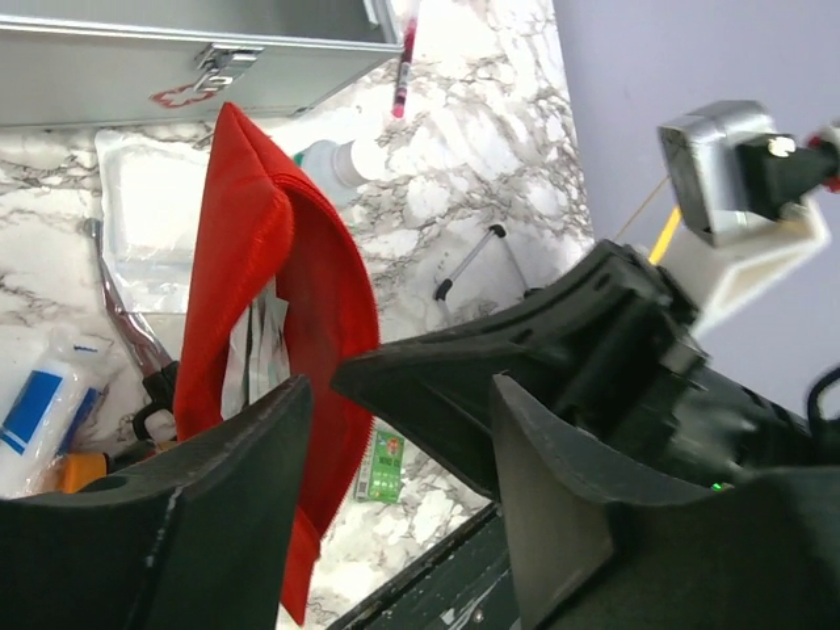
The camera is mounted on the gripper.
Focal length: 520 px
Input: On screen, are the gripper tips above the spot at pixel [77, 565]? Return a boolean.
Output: True.
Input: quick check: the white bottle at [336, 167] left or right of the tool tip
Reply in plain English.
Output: Pretty sure it's left.
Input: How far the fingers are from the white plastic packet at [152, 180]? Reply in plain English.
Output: Approximately 27.2 cm.
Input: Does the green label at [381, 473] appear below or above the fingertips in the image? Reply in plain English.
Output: The green label at [381, 473] appears below the fingertips in the image.
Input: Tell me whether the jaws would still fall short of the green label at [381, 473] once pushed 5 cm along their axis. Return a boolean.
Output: true
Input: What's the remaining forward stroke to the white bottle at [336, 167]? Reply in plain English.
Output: About 21.5 cm along the axis.
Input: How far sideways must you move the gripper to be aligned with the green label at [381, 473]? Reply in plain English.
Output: About 2.9 cm to the left.
